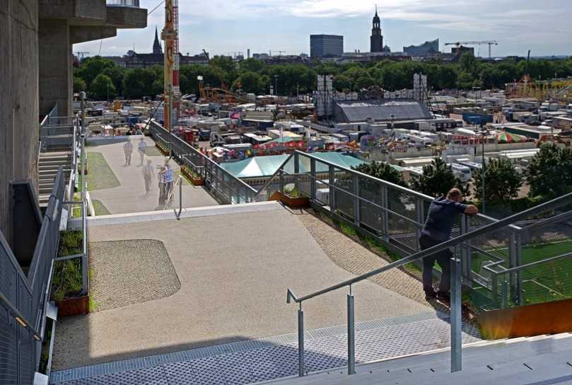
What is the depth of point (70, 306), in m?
6.77
